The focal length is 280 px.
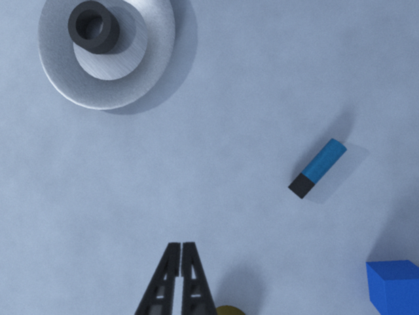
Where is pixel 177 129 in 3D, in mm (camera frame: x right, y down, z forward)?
(-35, -31, 306)

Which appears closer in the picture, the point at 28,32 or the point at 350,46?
the point at 350,46

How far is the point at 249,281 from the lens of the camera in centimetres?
29.8

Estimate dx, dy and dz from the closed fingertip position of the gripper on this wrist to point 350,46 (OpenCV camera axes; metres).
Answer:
(0.155, -0.155, 0.136)

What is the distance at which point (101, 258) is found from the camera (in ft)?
1.07

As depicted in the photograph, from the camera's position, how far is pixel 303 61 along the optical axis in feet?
0.93

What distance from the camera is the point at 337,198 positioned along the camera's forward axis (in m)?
0.28

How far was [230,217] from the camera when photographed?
0.981 ft

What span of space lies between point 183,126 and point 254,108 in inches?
3.17

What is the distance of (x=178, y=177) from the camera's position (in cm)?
30.7

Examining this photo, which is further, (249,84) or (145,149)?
(145,149)

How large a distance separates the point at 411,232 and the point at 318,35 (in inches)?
8.50

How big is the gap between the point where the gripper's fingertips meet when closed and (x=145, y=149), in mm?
191

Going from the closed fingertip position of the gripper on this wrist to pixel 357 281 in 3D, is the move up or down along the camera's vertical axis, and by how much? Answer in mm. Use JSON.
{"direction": "down", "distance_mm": 81}

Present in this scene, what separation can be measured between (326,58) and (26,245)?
408 mm

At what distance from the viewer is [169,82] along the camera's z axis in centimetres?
30.6

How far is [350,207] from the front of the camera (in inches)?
10.99

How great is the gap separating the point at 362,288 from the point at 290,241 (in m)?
0.08

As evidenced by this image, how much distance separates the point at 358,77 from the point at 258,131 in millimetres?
112

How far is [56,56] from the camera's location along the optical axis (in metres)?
0.31

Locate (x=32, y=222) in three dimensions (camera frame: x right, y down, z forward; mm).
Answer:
(-217, 79, 339)

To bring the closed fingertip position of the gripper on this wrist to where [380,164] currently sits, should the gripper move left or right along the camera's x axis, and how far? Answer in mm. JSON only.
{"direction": "right", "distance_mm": 184}

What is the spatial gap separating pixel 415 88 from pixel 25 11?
440 mm

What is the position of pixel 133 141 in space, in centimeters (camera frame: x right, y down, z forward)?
(-8.7, -1.8, 31.5)

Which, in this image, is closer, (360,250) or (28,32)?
(360,250)
